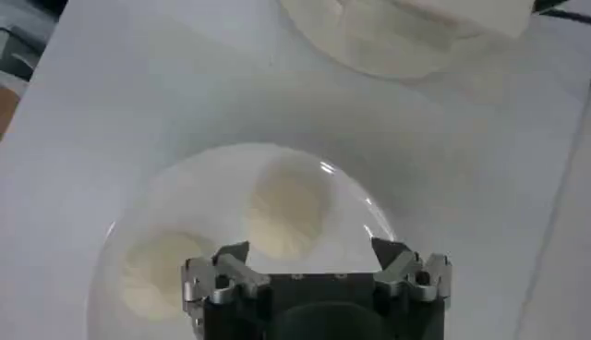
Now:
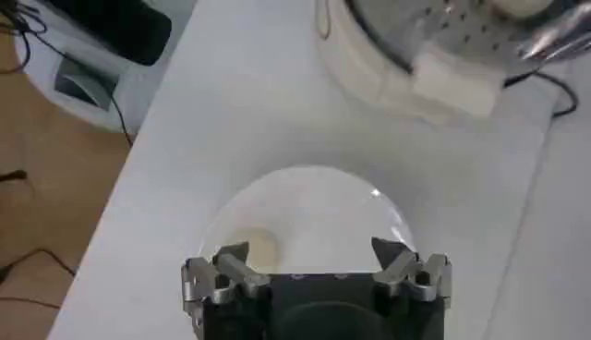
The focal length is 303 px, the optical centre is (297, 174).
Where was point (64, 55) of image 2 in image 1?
[11, 27]
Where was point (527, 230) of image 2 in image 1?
[555, 231]
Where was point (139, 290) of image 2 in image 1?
[23, 310]
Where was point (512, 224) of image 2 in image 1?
[535, 222]
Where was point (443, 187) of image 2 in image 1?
[442, 173]
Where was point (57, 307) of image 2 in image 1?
hidden
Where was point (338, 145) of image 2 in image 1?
[299, 116]
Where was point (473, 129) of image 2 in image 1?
[483, 97]
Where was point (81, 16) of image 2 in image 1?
out of view
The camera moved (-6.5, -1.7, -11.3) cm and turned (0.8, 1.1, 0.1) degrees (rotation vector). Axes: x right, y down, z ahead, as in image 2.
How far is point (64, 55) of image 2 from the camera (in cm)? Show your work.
Match in image 1: (11, 27)
Lens distortion: small
Without the rotation = (11, 27) rotated by (-0.8, -1.1, -0.1) degrees = (2, 30)
Disparity in x = 2 − 64 = -62 px
Pixels from centre = 2 − 297 = -295 px
Depth = (focal length × move right − pixels from centre × move ahead) / disparity = (303 × (-6.5) − (-295) × (-11.3)) / (-62) = (-1969.5 − 3333.5) / (-62) = -5303 / (-62) = 85.5 cm
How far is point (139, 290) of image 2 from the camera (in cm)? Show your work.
Match in image 1: (23, 310)
Lens distortion: small
Without the rotation = (23, 310) rotated by (-0.8, -1.1, -0.1) degrees = (11, 318)
Disparity in x = 11 − 139 = -128 px
Pixels from centre = 11 − 297 = -286 px
Depth = (focal length × move right − pixels from centre × move ahead) / disparity = (303 × (-6.5) − (-286) × (-11.3)) / (-128) = (-1969.5 − 3231.8) / (-128) = -5201.3 / (-128) = 40.6 cm
